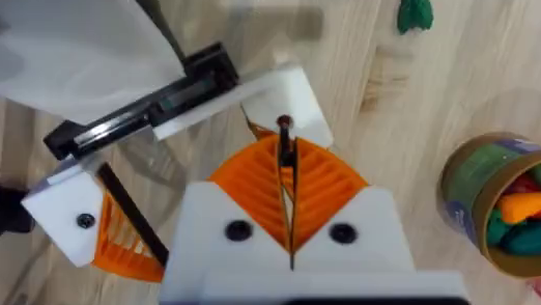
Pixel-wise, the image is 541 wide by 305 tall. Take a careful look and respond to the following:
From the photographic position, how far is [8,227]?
38.2 cm

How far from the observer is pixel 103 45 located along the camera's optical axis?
13.3 cm

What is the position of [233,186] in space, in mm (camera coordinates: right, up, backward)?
(-16, -15, -167)

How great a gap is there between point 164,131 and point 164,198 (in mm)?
242

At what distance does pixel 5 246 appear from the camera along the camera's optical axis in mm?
417

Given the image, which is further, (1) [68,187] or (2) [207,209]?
(1) [68,187]

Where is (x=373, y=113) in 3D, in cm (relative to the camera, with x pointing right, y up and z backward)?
(11.5, 4.4, -41.9)

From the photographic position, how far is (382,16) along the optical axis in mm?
385

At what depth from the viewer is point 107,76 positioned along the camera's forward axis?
15.2cm

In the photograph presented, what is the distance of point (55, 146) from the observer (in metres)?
0.189

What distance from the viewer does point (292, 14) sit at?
37.3cm

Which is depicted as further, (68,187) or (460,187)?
(460,187)

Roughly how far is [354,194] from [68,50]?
0.120m

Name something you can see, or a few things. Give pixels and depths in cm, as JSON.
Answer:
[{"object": "bucket", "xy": [517, 204], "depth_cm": 37.7}]

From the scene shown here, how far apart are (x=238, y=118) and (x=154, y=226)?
0.154 meters

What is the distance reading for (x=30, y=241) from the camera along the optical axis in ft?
1.374

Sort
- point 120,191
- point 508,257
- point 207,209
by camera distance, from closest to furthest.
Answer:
point 207,209 < point 120,191 < point 508,257

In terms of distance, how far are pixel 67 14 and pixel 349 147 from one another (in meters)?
0.353
